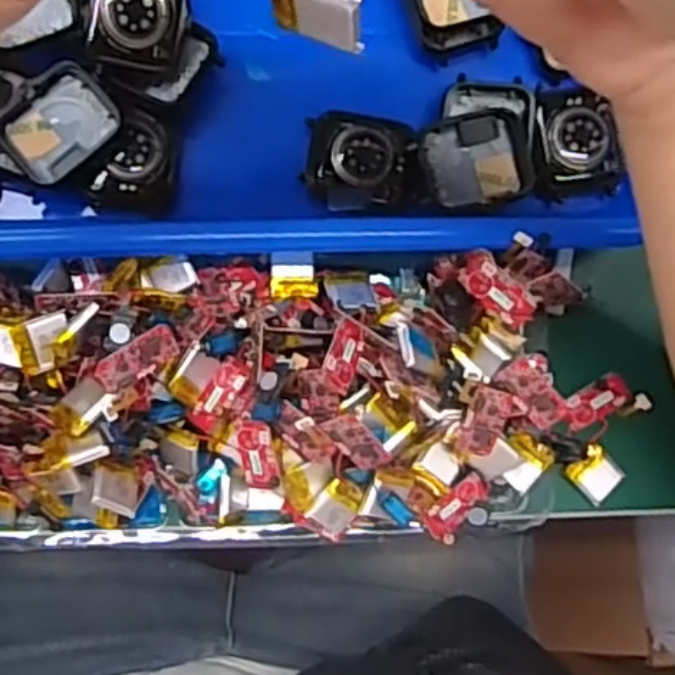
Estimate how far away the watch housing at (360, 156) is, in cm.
32.1
